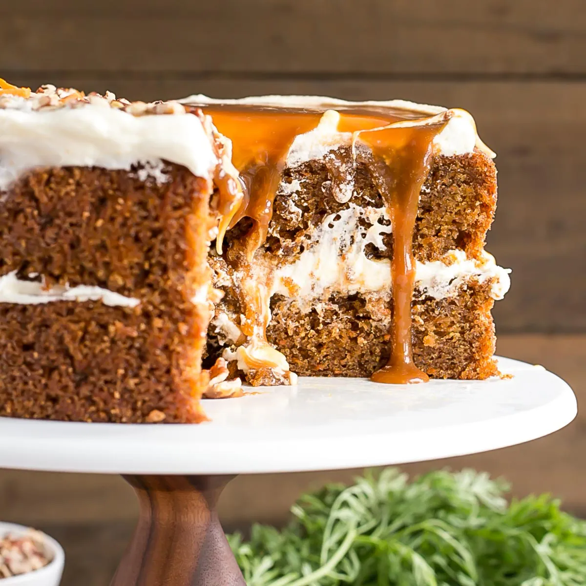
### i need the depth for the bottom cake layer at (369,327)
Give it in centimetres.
about 39.8 cm

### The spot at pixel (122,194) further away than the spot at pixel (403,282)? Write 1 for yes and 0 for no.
0

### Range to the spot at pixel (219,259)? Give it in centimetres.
about 38.3 cm

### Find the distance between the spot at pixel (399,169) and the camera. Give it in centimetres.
about 38.3 cm

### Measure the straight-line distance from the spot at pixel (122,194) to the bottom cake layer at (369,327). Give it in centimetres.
about 10.9 cm

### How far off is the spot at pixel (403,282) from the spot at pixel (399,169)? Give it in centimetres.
about 3.6 cm

